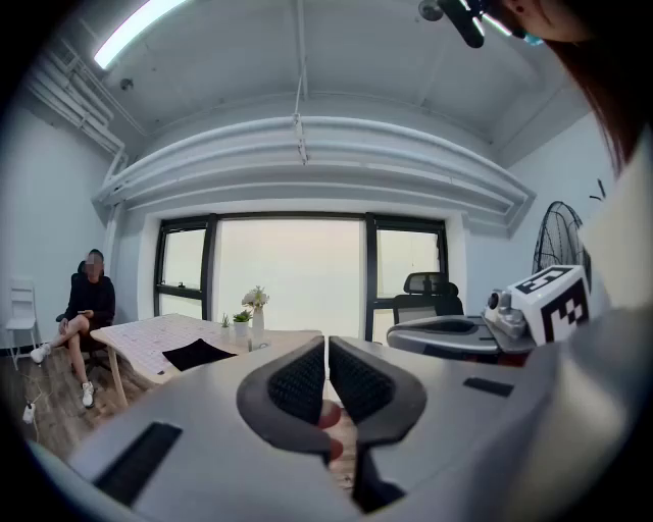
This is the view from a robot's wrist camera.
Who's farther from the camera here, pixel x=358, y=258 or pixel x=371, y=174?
pixel x=358, y=258
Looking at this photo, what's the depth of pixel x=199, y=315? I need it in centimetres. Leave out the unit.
141
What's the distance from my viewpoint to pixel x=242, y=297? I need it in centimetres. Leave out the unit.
147
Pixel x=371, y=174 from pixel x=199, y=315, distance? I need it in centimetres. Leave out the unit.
232
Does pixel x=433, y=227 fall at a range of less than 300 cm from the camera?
Yes
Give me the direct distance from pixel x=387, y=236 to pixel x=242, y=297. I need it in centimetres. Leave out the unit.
165
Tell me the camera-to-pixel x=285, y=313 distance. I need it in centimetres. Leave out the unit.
146
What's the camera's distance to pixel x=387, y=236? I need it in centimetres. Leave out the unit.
154
